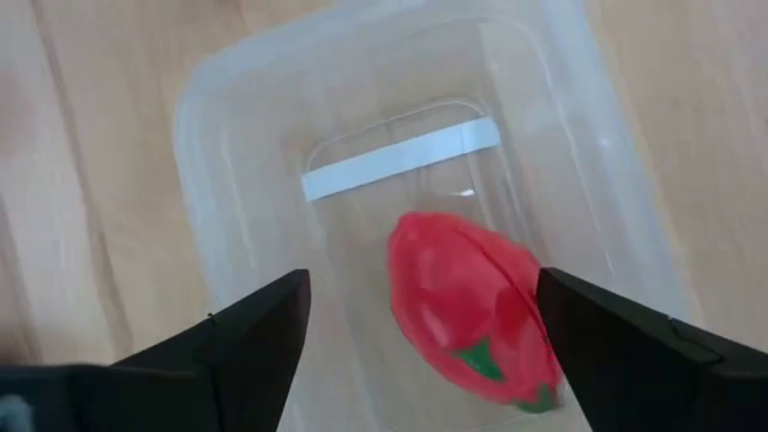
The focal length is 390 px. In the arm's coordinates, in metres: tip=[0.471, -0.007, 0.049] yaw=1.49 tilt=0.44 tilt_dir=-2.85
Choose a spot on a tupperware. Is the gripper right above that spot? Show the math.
Tupperware: pixel (228, 156)
Where the gripper would land: (425, 279)
Offset right in the image ≈ -0.088 m
Offset up in the image ≈ 0.048 m
Image right, in the arm's axes = (cos(yaw), sin(yaw)) = (cos(1.49), sin(1.49)) = (0.081, 0.997)
Image up, in the arm's axes = (-sin(yaw), cos(yaw)) = (-0.997, 0.081)
Move = offset right · image right + offset up · image up = -0.088 · (0.081, 0.997) + 0.048 · (-0.997, 0.081) = (-0.055, -0.084) m
New position = tip + move = (0.471, -0.007) + (-0.055, -0.084) = (0.416, -0.091) m
Length of the move = √((-0.055)² + (-0.084)²) = 0.100 m
Lined up (within 0.02 m)? 0.100 ≥ 0.02, so no
